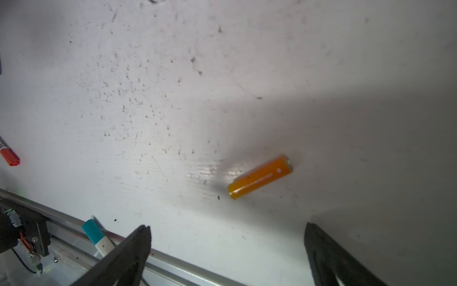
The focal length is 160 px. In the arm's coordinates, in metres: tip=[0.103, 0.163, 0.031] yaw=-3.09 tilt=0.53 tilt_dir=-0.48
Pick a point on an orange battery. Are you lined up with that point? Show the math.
Orange battery: at (273, 170)
Where the gripper would land: (241, 209)
Offset right in the image ~ 0.023 m
Offset up in the image ~ 0.034 m
Image right, in the arm's axes = (cos(yaw), sin(yaw)) = (cos(-3.09), sin(-3.09)) = (-0.999, -0.052)
Image up, in the arm's axes = (-sin(yaw), cos(yaw)) = (0.052, -0.999)
Move = offset right * image right + offset up * image up = 0.023 * (-0.999, -0.052) + 0.034 * (0.052, -0.999) = (-0.021, -0.035) m
Target = tip + move = (0.103, 0.163) + (-0.021, -0.035) = (0.082, 0.128) m
Length of the move = sqrt((-0.021)**2 + (-0.035)**2) = 0.041 m
Lined up (within 0.02 m)? 0.041 >= 0.02, so no
